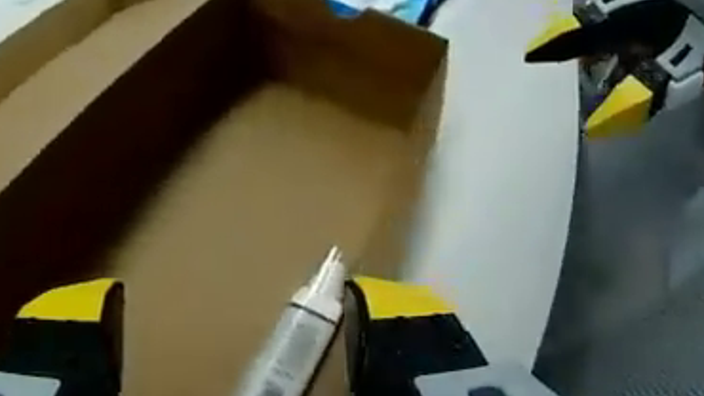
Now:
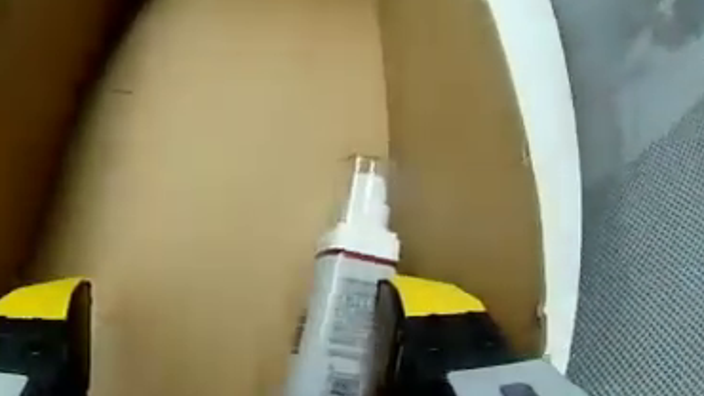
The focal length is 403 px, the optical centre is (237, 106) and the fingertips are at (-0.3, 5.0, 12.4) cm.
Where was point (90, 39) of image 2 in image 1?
[178, 131]
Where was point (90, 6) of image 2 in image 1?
[183, 107]
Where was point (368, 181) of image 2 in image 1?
[333, 265]
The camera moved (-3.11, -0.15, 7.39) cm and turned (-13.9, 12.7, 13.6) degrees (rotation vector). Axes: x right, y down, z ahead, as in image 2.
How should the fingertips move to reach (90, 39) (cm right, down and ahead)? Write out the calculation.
Match in image 1: (178, 131)
Lens distortion: too large to triangulate
Depth by eye ≈ 17.6 cm
Right of the camera ≈ -6.8 cm
Down from the camera ≈ -3.1 cm
From the fingertips = (right, down, depth) - fingertips = (-6.8, -3.1, 17.6) - (-0.3, 5.0, 12.4) = (-6.5, -8.1, 5.2) cm
Between the fingers? no
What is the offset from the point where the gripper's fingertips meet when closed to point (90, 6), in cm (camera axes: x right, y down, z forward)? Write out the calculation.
Match in image 1: (183, 107)
Lens distortion: too large to triangulate
Depth by eye ≈ 17.0 cm
Right of the camera ≈ -6.7 cm
Down from the camera ≈ -4.5 cm
From the fingertips = (right, down, depth) - fingertips = (-6.7, -4.5, 17.0) - (-0.3, 5.0, 12.4) = (-6.4, -9.5, 4.6) cm
Between the fingers? no
